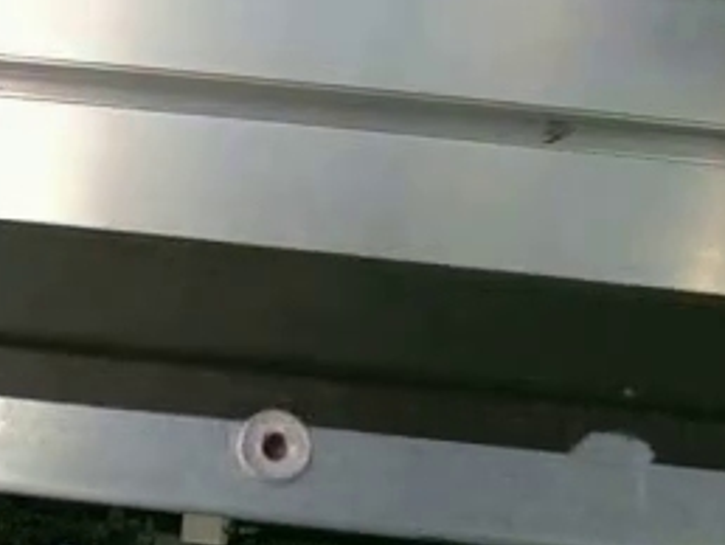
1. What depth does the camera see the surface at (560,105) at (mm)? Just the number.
271
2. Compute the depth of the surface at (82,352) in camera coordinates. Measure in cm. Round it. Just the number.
7
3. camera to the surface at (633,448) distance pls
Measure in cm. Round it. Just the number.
8
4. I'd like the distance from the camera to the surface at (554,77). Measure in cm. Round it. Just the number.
27
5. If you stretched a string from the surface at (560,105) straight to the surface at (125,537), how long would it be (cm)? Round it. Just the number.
14
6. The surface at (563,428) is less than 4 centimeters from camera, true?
No
